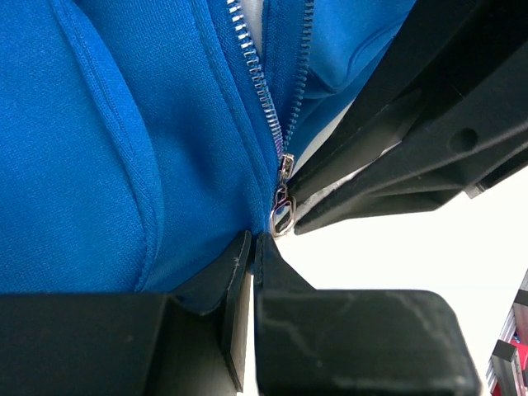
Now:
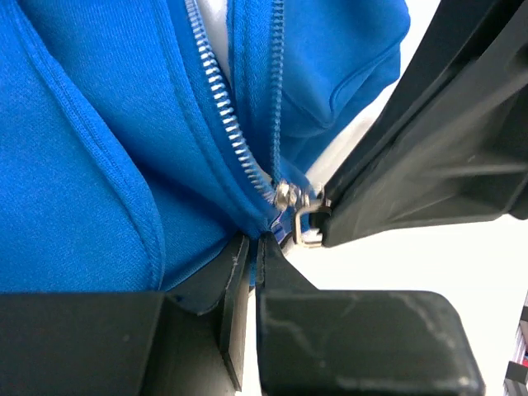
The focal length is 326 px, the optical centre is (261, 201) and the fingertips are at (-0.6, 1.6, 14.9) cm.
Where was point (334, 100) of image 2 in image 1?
[354, 59]
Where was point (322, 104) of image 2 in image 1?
[339, 64]
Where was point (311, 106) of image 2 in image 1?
[324, 65]
